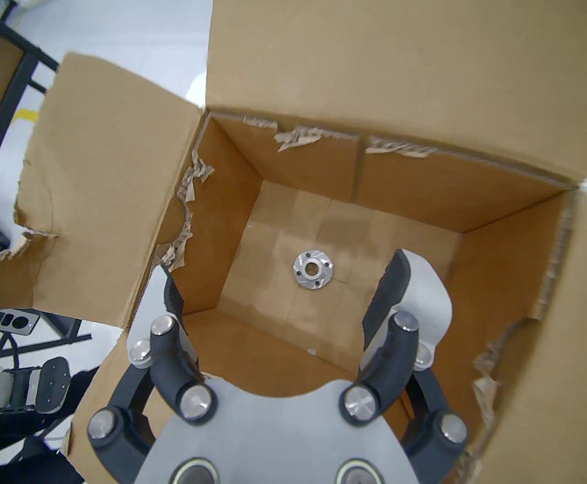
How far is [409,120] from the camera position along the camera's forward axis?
148 millimetres

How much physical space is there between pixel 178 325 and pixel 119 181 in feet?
0.578

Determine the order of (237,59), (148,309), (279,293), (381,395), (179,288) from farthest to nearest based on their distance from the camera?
(279,293) > (179,288) > (237,59) > (148,309) > (381,395)

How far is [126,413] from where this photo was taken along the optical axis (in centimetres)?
6.9

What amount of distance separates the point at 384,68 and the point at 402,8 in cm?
4.0

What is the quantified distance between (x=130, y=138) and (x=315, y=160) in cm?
17.1

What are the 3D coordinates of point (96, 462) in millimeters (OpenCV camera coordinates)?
(-166, 190, 170)

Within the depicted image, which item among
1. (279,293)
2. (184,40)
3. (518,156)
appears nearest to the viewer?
(518,156)

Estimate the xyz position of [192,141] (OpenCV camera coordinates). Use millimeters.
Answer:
(-93, -94, 210)

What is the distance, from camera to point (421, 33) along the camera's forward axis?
0.132 meters

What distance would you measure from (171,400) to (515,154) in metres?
0.214

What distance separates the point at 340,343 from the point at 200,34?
1.636 meters

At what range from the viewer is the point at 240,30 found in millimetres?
176

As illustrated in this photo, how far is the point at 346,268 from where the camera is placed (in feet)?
1.032

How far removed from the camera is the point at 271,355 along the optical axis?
0.271 metres

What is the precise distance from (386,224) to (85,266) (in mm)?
340

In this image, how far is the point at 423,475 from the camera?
0.186 ft

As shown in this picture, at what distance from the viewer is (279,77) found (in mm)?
173

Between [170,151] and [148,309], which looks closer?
[148,309]

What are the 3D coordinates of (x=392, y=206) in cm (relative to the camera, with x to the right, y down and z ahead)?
(12.8, -4.2, 27.3)

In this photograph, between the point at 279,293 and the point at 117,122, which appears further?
the point at 279,293

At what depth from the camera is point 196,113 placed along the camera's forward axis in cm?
21.0

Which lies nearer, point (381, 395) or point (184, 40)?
point (381, 395)
